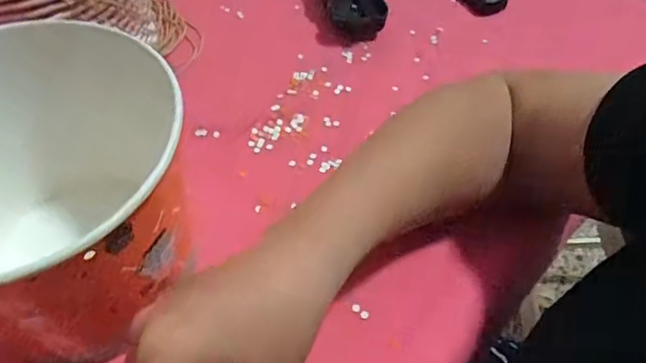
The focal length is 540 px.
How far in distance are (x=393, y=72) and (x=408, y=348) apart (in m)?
0.24

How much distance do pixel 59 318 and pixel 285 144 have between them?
20.1 centimetres

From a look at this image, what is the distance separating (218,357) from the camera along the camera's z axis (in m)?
0.21

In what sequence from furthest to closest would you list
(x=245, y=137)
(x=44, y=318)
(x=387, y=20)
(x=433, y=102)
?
(x=387, y=20) > (x=245, y=137) > (x=433, y=102) > (x=44, y=318)

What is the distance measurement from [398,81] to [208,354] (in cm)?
32.3

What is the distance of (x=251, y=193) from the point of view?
39.8cm

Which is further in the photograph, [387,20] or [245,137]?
[387,20]

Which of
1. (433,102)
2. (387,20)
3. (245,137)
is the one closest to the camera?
(433,102)

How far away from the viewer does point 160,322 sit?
21.1 centimetres

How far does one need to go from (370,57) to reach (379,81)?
0.121 ft

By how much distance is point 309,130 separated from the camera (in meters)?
0.44

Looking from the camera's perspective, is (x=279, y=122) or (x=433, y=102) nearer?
(x=433, y=102)

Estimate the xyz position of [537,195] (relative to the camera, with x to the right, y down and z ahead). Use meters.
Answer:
(0.134, 0.009, 0.342)

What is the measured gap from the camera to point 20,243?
33.8cm

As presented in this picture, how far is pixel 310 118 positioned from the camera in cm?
44.5

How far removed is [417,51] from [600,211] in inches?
9.53

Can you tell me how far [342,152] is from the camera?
420 mm

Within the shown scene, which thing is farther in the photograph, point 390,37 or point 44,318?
point 390,37

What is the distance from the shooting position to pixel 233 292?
23.4cm

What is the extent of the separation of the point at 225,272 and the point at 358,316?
125 millimetres

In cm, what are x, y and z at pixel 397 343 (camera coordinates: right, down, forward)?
(4.5, 9.8, 33.3)

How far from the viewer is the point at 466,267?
1.152 feet

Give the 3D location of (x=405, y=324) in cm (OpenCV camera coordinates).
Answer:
(5.1, 8.8, 33.8)
